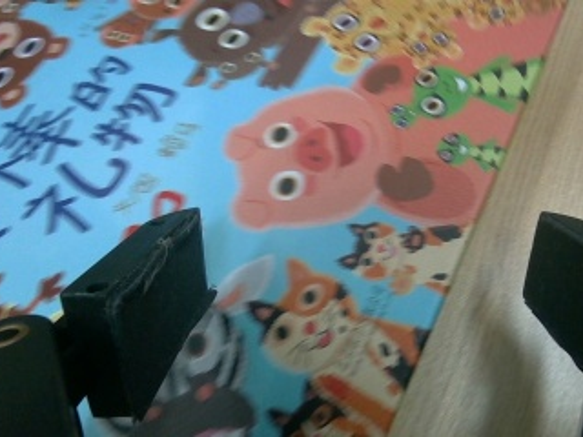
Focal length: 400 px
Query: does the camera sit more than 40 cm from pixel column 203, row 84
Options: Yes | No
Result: No
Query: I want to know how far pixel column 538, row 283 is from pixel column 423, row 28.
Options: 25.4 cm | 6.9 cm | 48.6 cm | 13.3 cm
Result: 13.3 cm
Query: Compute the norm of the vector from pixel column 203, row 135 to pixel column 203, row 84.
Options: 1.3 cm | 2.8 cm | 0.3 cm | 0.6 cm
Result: 2.8 cm
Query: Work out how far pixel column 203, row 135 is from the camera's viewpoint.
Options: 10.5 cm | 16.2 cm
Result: 16.2 cm
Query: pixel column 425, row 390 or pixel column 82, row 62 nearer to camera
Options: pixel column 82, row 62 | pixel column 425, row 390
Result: pixel column 425, row 390
